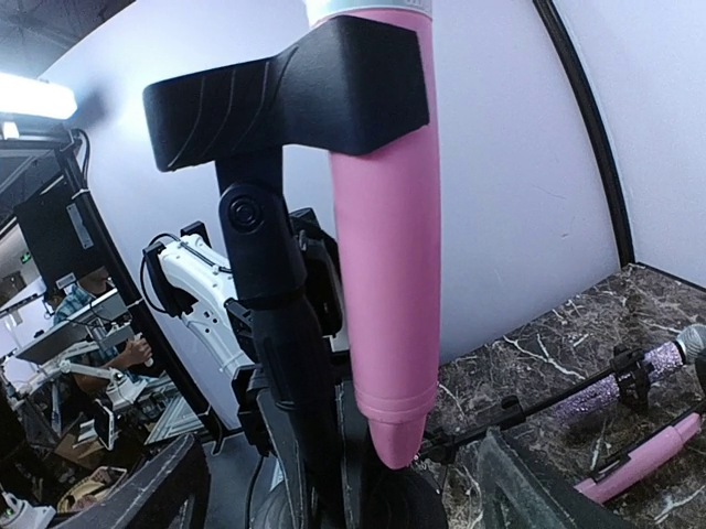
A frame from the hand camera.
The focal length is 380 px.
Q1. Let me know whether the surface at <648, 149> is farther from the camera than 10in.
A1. yes

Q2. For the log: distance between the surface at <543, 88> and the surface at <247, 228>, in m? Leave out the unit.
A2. 0.757

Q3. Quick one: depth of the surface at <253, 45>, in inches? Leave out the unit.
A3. 23.4

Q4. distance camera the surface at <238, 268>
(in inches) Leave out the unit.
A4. 4.4

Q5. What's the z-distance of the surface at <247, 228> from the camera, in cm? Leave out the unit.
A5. 10.7

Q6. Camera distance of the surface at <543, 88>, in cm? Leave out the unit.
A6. 62.8

